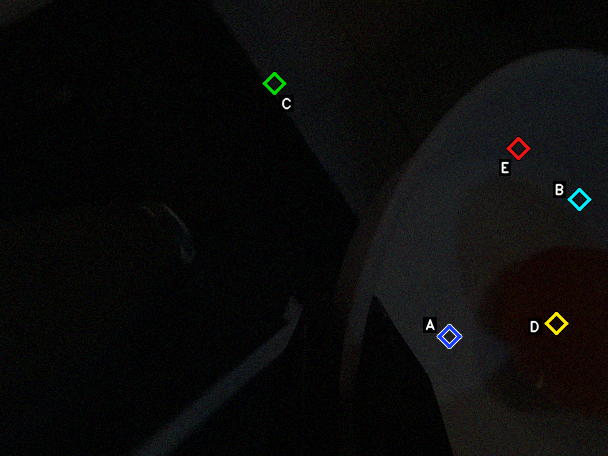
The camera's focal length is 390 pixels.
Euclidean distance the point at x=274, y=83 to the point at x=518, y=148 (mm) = 574
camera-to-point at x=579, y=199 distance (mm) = 143
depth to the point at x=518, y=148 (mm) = 129
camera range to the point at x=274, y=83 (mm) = 647
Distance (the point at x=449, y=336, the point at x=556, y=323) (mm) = 34
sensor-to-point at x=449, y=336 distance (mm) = 138
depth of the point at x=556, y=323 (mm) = 121
